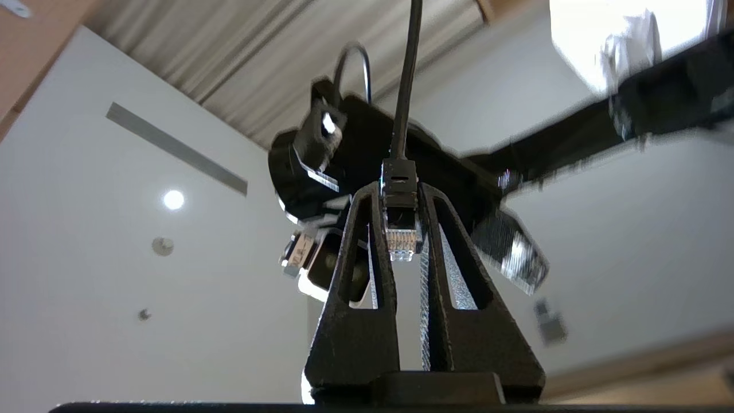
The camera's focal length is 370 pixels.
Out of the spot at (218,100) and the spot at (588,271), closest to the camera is the spot at (588,271).
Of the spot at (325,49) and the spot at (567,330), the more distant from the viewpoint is the spot at (325,49).
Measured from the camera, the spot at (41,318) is 1.3 meters away.
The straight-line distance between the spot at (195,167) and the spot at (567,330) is 2.0 meters.
